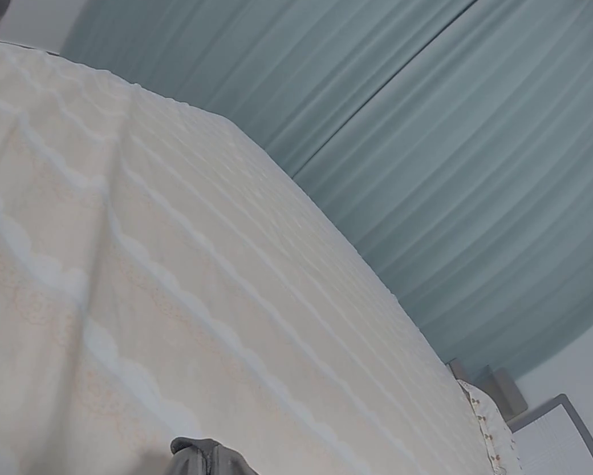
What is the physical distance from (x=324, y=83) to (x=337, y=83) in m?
0.057

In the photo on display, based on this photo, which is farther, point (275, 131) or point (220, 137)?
point (275, 131)

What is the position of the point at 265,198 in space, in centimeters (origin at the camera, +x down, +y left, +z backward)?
(-7.5, 5.7, -58.3)

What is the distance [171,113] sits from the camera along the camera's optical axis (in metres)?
0.562

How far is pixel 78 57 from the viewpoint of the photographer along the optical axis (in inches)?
56.43

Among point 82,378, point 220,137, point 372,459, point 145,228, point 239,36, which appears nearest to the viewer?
point 82,378

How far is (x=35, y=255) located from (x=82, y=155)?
0.133m

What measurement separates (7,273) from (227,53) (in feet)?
5.097

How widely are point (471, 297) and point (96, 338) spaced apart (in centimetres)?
168.1

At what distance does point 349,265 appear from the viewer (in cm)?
79.7

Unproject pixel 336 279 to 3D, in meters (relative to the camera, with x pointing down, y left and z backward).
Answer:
(0.077, -0.077, -0.567)

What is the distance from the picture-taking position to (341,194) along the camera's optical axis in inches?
54.92

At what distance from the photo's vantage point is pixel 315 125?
1.358 metres

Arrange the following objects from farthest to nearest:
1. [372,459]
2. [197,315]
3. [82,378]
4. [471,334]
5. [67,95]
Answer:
1. [471,334]
2. [67,95]
3. [372,459]
4. [197,315]
5. [82,378]

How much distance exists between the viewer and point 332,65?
4.306 ft

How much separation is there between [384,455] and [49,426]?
306 mm

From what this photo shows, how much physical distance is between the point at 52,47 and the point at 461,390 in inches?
117.35

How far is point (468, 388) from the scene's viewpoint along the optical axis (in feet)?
4.027

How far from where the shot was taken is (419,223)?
1.395m

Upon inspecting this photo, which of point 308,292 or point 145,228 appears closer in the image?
point 145,228

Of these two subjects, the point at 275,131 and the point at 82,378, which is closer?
the point at 82,378

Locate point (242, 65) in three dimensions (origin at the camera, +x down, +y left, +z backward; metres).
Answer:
(-0.824, 0.211, -1.344)

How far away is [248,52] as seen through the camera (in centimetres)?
133.1
